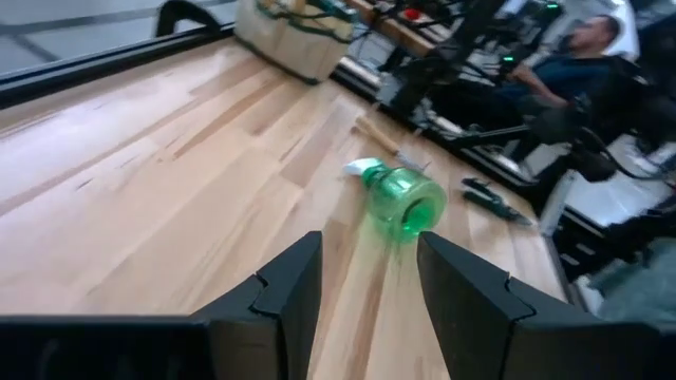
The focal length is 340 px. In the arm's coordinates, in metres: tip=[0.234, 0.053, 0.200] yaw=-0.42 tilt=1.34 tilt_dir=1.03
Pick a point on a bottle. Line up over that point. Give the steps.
Bottle: pixel (399, 201)
Spot straight below the gripper: below the picture
Offset right in the picture ≈ 0.123 m
Offset up in the picture ≈ 0.245 m
Picture right, in the arm's axes = (cos(yaw), sin(yaw)) = (cos(-0.42), sin(-0.42)) = (0.913, -0.408)
Picture up, in the arm's axes = (-sin(yaw), cos(yaw)) = (0.408, 0.913)
Move = offset right × picture right + offset up × picture up = 0.123 × (0.913, -0.408) + 0.245 × (0.408, 0.913) = (0.212, 0.174) m
Goal = tip + move = (0.234, 0.053) + (0.212, 0.174) = (0.446, 0.227) m
Length of the move = √(0.212² + 0.174²) = 0.274 m
Lined up already (within 0.02 m)? 0.274 ≥ 0.02, so no
